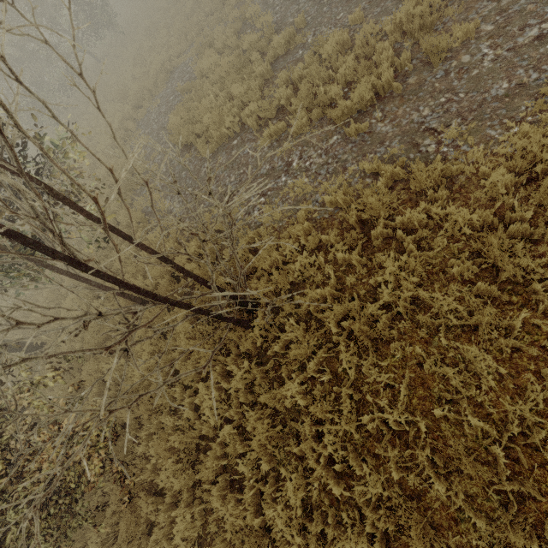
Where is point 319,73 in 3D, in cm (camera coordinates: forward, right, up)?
(732, 122, 536)

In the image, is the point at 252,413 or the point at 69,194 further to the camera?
the point at 69,194

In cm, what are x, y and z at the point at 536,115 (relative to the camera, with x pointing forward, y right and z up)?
(440, 422, 255)

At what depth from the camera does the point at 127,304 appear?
7324 mm

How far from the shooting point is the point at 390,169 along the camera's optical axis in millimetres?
5047

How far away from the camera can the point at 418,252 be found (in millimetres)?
4562

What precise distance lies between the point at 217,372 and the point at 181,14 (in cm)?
2051

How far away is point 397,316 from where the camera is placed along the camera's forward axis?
4.36 m

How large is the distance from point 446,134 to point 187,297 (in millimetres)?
5512

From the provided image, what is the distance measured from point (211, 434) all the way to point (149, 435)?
1794 mm

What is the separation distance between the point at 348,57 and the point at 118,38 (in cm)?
2693

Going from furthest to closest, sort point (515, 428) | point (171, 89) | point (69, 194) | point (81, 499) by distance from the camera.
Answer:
point (171, 89)
point (69, 194)
point (81, 499)
point (515, 428)

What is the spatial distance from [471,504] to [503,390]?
1.38m

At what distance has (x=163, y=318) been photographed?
23.0 ft

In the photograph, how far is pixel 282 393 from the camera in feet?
14.8

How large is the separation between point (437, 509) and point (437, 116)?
20.8ft

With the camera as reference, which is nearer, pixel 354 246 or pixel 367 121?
pixel 354 246

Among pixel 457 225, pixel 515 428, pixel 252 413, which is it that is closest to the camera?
pixel 515 428

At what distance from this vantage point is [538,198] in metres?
3.81

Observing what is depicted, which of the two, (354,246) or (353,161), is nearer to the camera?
(354,246)

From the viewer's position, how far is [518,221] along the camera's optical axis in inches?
153

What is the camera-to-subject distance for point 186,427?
223 inches

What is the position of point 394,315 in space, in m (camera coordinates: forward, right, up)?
(4.38, 1.92, -0.66)
